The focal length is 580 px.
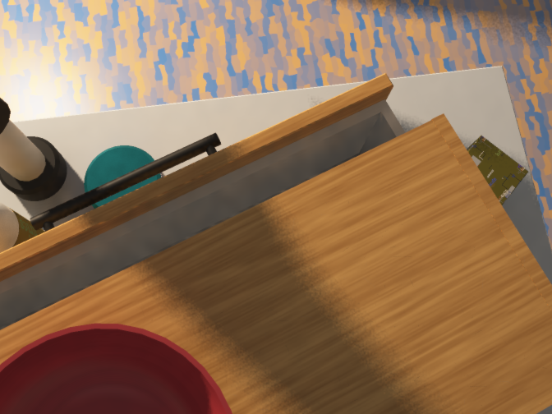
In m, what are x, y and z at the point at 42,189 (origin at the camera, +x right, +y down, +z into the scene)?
(-0.257, -0.019, 0.632)

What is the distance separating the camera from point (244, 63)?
1745 mm

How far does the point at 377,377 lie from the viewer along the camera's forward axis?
368mm

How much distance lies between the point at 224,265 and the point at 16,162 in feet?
1.026

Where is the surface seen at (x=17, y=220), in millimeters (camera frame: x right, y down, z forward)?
(-245, 13, 543)

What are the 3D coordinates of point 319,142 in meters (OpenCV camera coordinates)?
(0.033, -0.050, 0.446)

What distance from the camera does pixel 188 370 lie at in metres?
0.335

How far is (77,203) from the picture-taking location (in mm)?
453

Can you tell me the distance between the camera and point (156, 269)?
14.92 inches

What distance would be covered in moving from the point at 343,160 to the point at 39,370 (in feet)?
1.043

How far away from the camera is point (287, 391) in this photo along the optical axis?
14.31 inches

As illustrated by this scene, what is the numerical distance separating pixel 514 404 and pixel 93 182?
465mm

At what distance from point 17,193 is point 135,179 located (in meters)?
0.240

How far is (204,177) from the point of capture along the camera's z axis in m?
0.416

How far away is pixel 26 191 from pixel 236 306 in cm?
36.3

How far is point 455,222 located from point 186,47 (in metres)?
1.492

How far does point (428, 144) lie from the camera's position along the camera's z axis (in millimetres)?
411

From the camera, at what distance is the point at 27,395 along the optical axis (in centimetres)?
33.9
